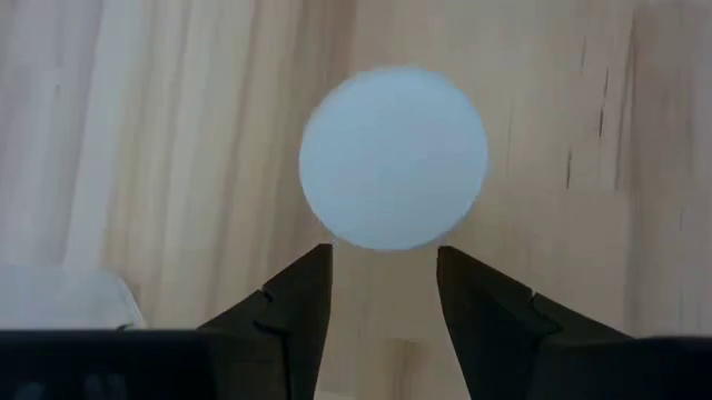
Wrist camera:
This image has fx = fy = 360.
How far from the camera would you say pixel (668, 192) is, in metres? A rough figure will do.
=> Roughly 0.13 m.
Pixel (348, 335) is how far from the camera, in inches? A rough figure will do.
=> Somewhere near 6 in.
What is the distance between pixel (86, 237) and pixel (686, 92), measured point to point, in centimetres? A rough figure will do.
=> ~28 cm
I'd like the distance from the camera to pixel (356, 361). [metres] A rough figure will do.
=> 0.15 m.
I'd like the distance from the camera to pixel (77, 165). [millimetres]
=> That's 191 mm.
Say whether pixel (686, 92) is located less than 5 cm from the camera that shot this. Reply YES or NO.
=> NO
